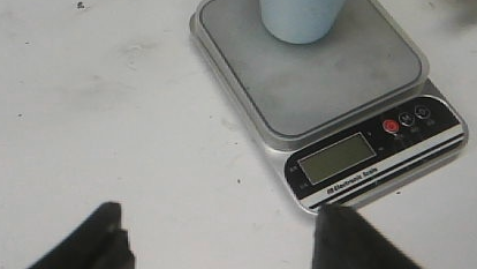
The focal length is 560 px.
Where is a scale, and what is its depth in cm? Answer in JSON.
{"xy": [347, 116], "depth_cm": 40.6}
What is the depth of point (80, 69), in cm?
46.0
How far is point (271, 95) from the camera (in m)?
0.410
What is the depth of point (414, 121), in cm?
42.0
